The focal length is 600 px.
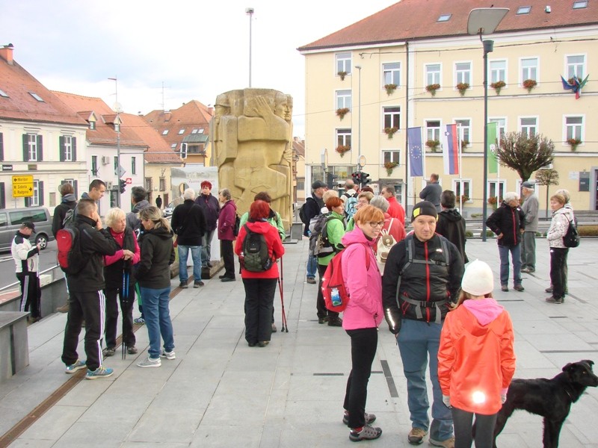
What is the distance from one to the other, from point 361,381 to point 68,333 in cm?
316

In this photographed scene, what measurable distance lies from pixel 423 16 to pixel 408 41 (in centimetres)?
291

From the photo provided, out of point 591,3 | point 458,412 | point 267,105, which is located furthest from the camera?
point 591,3

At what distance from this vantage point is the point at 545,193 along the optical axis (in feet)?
121

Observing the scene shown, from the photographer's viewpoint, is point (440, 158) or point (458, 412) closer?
point (458, 412)

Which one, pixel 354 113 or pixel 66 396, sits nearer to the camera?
pixel 66 396

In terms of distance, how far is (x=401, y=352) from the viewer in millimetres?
4586

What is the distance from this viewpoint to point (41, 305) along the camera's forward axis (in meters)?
9.91

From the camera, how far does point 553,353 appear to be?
6.52 metres

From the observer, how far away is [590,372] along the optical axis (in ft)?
13.7

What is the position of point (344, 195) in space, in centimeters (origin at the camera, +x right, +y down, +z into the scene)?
(95, -60, 1235)

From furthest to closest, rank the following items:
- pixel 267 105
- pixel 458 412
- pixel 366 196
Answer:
pixel 267 105, pixel 366 196, pixel 458 412

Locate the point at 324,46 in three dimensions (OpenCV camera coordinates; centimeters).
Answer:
(164, -1165, 3912)

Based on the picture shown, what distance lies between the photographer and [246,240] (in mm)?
6934

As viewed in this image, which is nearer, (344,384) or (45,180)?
(344,384)

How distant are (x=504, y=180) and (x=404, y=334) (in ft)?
113

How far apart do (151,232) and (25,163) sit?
3659cm

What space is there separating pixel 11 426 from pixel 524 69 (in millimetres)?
37050

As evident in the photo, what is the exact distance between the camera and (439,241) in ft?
14.9

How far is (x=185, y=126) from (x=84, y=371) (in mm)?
64648

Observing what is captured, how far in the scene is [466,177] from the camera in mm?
37531

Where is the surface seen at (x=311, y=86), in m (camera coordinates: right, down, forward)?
(0.83, -9.25, 40.00)

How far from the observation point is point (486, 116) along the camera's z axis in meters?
17.4
